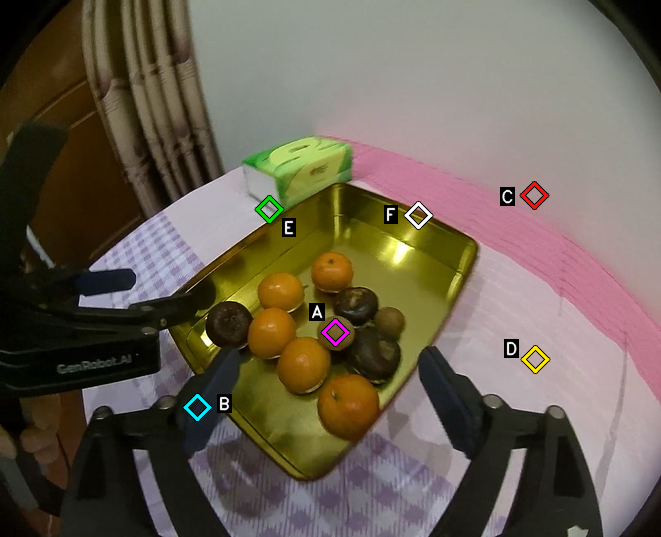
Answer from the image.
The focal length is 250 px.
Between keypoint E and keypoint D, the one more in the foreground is keypoint D.
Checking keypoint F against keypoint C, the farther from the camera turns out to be keypoint C.
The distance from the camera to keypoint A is 6.6 inches.
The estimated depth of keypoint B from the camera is 2.6 inches.
